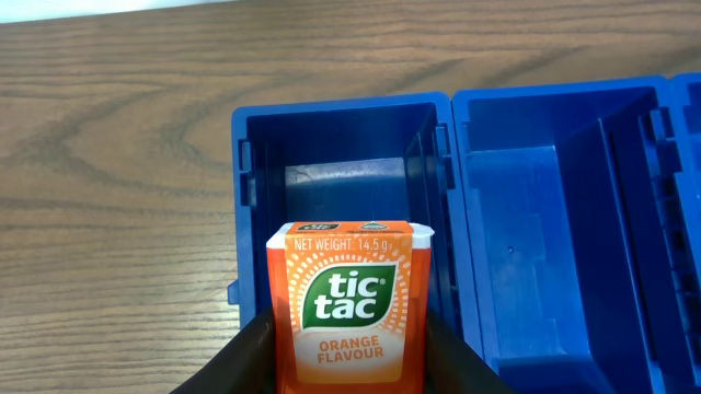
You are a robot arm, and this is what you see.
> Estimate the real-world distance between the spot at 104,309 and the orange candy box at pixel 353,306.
22.3 centimeters
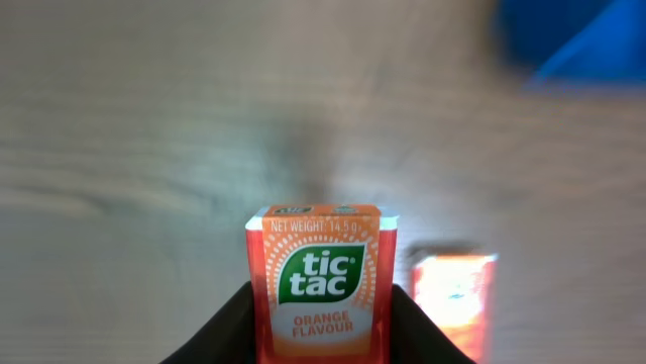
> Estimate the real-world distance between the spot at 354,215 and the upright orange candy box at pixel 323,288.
1.9 centimeters
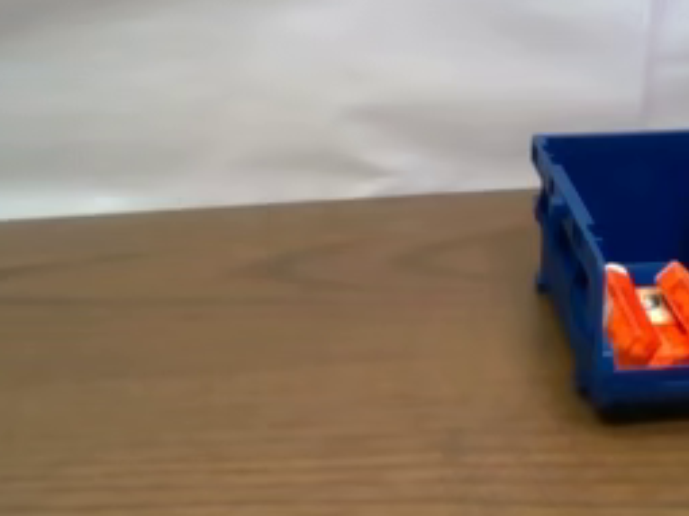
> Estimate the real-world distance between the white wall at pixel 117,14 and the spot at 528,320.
31.6 centimeters
